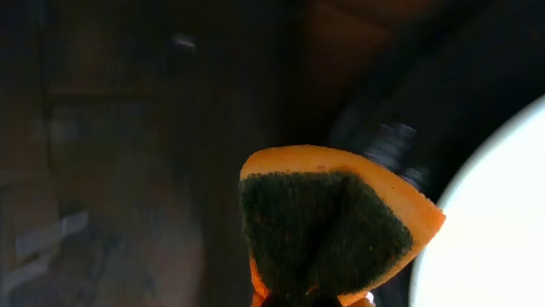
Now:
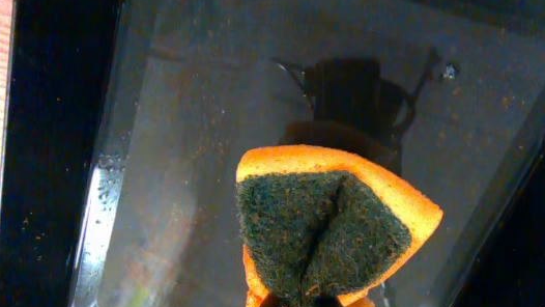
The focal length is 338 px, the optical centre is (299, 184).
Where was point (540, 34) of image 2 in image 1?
out of view
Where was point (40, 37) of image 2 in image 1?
out of view
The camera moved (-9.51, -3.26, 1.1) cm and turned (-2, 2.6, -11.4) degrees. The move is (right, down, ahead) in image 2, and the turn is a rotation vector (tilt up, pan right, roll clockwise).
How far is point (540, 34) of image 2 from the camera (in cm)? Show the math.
Same point in image 1: out of view, so can't triangulate
Depth ≈ 11.8 cm
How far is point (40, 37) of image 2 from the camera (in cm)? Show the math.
Same point in image 1: out of view, so can't triangulate
Depth ≈ 10.8 cm
